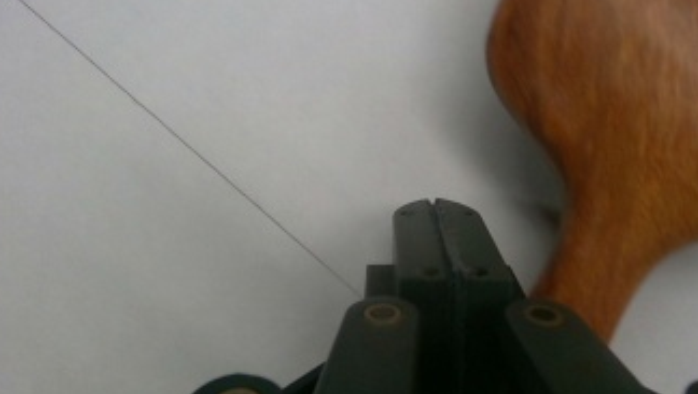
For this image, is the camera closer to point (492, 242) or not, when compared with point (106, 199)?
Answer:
yes
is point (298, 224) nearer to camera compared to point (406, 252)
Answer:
no
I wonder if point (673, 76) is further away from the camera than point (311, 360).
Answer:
no
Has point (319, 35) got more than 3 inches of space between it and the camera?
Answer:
yes
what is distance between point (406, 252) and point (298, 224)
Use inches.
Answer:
about 2.0 inches
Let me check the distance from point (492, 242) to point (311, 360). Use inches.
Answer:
about 2.4 inches
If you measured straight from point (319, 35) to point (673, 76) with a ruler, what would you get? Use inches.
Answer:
about 3.5 inches
